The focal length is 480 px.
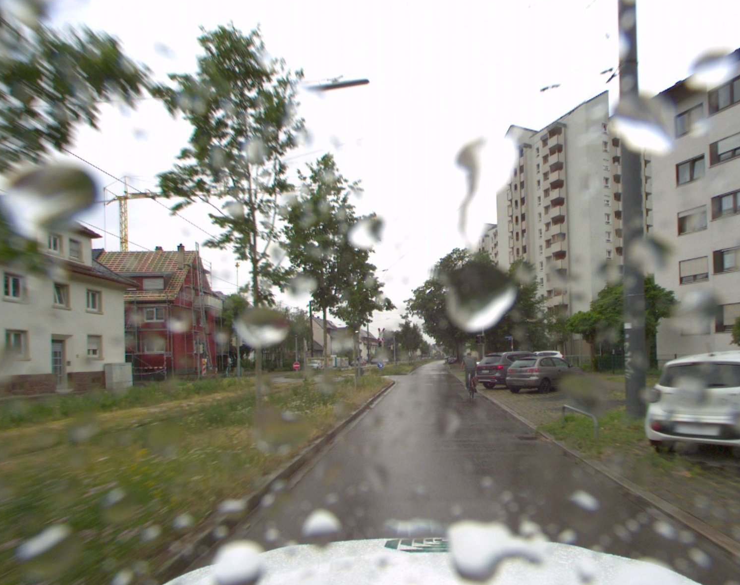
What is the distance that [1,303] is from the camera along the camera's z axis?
976 inches

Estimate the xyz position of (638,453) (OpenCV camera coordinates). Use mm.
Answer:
(3664, 2156, 5995)

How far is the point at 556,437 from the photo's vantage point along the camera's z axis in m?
8.42

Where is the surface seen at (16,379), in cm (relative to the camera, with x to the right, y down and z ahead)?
(-1709, 435, 2499)

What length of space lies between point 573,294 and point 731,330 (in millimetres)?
48908

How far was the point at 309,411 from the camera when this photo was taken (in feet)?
35.3

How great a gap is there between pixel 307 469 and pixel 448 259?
55917mm

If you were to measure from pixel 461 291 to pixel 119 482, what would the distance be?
54.5 meters

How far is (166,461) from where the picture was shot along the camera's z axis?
518 centimetres

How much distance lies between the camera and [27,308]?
26217 mm

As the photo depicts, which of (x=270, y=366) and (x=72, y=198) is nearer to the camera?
(x=72, y=198)

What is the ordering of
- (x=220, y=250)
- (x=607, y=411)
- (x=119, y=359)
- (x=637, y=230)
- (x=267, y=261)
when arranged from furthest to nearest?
(x=119, y=359), (x=607, y=411), (x=637, y=230), (x=267, y=261), (x=220, y=250)

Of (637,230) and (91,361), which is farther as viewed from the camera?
(91,361)

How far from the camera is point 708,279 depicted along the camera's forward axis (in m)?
24.3

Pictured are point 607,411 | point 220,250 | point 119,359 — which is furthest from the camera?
point 119,359

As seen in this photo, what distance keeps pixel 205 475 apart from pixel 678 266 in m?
28.8

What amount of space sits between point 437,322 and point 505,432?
53.5m

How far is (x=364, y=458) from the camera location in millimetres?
7027

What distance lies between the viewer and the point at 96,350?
102 feet

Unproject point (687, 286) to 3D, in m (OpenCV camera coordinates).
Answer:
(17.72, -0.35, 25.35)

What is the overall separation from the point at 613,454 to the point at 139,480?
6209 mm

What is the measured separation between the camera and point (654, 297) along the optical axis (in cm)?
2409

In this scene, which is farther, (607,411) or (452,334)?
(452,334)
